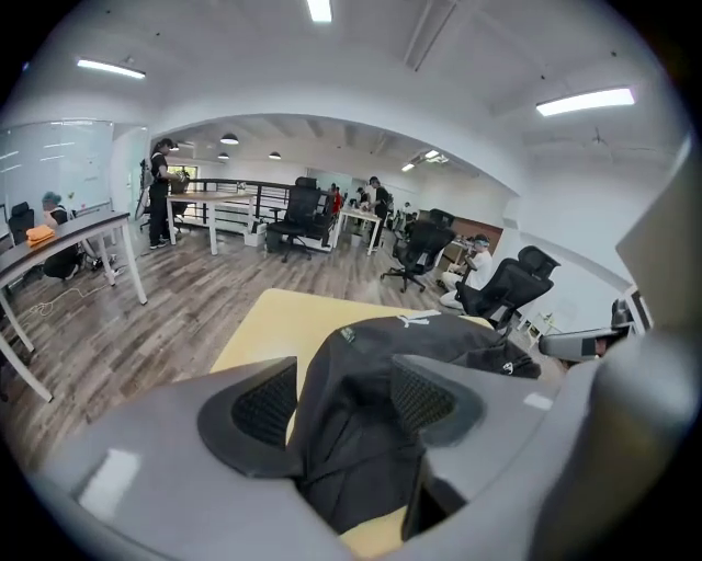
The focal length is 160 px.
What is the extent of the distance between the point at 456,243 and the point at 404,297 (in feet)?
9.004

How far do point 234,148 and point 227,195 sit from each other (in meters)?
4.490

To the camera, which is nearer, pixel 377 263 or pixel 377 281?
pixel 377 281

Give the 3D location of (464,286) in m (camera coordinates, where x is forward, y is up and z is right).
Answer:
(1.413, -0.077, 1.133)

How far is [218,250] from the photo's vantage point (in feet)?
6.673

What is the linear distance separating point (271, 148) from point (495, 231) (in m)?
6.880

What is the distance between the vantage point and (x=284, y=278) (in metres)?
1.803

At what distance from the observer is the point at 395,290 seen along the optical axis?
217.2cm

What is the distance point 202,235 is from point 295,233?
6.543 feet

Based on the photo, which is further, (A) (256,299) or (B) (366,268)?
(B) (366,268)

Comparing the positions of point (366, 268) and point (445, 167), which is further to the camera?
point (445, 167)

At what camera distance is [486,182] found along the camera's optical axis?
11.147 ft

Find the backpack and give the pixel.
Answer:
[406,341]

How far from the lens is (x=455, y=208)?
4718mm

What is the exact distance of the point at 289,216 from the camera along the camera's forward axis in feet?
7.770

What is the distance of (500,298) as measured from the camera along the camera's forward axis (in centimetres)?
102.7

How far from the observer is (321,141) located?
13.904 feet

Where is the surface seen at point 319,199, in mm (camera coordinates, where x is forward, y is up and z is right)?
(2520, 1282, -454)
